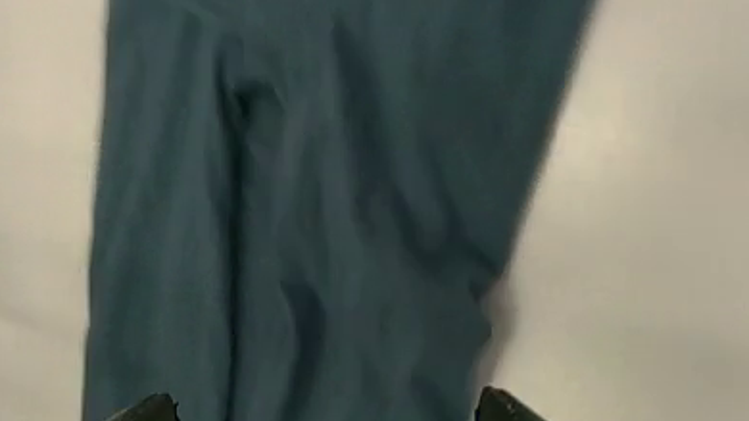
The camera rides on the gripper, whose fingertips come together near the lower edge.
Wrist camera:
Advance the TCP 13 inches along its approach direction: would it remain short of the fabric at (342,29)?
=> no
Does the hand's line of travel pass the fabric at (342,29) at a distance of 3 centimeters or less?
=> no
